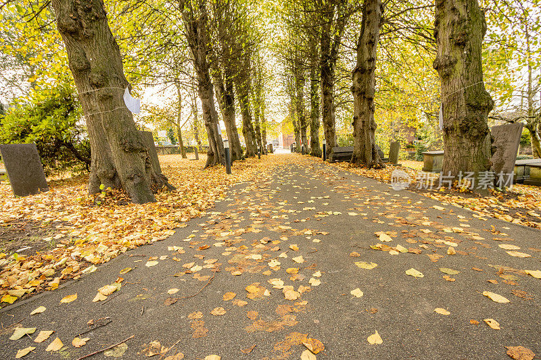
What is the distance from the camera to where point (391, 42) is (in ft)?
33.4

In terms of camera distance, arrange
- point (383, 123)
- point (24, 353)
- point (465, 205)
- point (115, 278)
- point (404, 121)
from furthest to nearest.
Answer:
1. point (383, 123)
2. point (404, 121)
3. point (465, 205)
4. point (115, 278)
5. point (24, 353)

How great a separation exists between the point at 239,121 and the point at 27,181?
2162cm

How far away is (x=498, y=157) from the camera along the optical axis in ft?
17.0

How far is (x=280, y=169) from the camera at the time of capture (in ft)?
37.4

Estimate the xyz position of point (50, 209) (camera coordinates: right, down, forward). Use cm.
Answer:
(-465, 63, 477)

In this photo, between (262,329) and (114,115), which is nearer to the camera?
(262,329)

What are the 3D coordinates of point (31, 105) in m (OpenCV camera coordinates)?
(-8.24, -2.59, 7.78)

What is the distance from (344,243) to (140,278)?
2.36 metres

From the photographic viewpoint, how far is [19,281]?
7.36 feet

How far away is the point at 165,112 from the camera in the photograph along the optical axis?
18.4m

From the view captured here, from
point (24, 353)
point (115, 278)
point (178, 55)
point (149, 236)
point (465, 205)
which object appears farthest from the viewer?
point (178, 55)

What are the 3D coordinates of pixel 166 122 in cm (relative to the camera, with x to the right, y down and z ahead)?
(-869, -478, 1878)

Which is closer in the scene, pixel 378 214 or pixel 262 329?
pixel 262 329

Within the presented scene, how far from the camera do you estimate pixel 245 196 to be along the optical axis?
19.5 feet

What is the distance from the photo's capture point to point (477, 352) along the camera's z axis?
4.33ft

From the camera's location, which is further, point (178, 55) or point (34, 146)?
point (178, 55)

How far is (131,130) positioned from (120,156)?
0.61m

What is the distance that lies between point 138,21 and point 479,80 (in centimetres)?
1199

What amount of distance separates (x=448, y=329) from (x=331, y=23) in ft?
39.6

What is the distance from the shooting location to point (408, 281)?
2047 mm

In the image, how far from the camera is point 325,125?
47.7ft

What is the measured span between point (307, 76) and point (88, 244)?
1584cm
